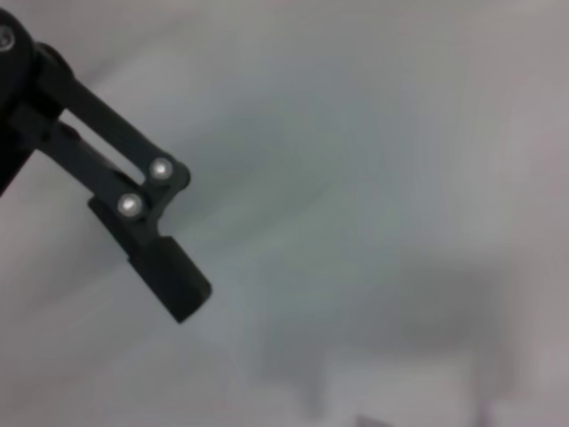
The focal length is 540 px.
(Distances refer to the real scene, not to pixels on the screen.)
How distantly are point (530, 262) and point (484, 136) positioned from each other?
0.179 ft

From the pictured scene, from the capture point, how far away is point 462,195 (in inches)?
8.74

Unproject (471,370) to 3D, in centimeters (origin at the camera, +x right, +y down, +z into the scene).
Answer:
(7.0, 6.0, 20.9)

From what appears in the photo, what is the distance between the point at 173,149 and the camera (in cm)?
24.7

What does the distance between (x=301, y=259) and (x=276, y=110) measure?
0.07 meters

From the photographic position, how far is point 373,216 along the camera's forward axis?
0.739 ft

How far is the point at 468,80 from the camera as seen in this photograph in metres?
0.23

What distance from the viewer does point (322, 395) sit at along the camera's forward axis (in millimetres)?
216

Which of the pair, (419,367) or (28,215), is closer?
(419,367)

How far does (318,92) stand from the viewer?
0.786 feet

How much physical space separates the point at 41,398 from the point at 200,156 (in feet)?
0.41

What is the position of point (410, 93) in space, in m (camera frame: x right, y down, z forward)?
(0.052, -0.052, 0.233)

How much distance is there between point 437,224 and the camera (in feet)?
0.72

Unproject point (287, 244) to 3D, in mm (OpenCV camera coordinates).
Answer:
(-1, 13, 229)

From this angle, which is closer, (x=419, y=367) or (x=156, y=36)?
(x=419, y=367)

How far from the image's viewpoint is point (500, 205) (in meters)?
0.22

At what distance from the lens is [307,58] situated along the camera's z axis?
24.3cm

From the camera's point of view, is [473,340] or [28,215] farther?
[28,215]

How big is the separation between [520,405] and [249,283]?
11.5 centimetres

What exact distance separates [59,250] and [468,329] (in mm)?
181

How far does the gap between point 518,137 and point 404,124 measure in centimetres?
4.6
